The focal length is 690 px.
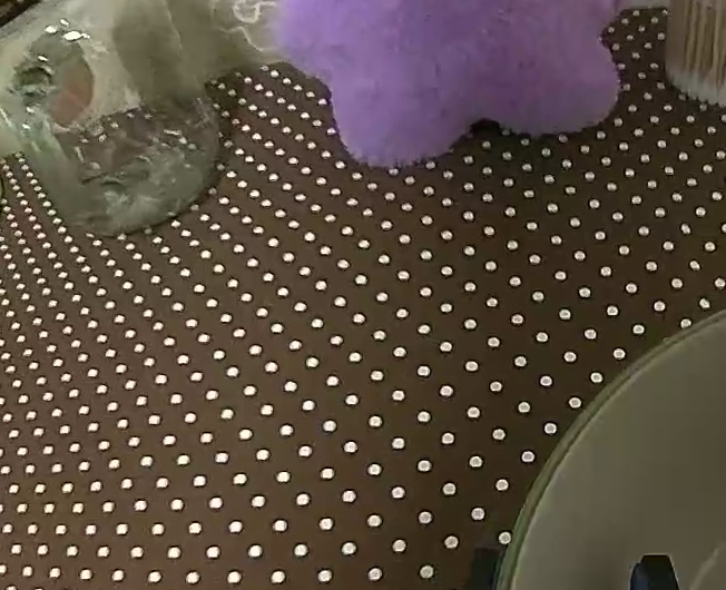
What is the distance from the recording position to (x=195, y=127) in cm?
30.0

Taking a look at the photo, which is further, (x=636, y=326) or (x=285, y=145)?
(x=285, y=145)

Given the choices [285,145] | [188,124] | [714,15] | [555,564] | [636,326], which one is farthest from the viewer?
[285,145]

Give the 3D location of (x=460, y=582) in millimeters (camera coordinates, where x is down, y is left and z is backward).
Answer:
(82, -25, -183)

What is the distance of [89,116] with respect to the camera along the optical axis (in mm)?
250

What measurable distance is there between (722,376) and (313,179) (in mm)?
222

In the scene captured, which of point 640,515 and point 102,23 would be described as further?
point 102,23

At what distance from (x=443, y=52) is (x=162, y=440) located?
17.3 cm

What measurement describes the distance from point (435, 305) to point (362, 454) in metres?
0.06

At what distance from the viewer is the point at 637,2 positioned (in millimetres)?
334

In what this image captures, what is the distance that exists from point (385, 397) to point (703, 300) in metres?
0.11

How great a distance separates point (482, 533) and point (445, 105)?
0.16 metres

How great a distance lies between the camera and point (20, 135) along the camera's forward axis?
0.25m

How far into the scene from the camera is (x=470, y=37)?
0.24 metres

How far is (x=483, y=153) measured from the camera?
0.28 meters

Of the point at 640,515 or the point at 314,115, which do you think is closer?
the point at 640,515

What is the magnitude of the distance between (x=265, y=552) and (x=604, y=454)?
0.14m

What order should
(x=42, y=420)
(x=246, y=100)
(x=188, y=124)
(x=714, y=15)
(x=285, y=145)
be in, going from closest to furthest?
(x=714, y=15), (x=42, y=420), (x=188, y=124), (x=285, y=145), (x=246, y=100)

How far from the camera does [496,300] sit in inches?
9.31

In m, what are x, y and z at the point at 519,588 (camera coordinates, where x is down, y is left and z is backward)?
(0.042, -0.021, -0.091)

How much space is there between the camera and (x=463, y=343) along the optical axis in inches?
9.03

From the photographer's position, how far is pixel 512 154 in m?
0.28

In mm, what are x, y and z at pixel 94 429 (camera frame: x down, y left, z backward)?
(49, 112, -260)
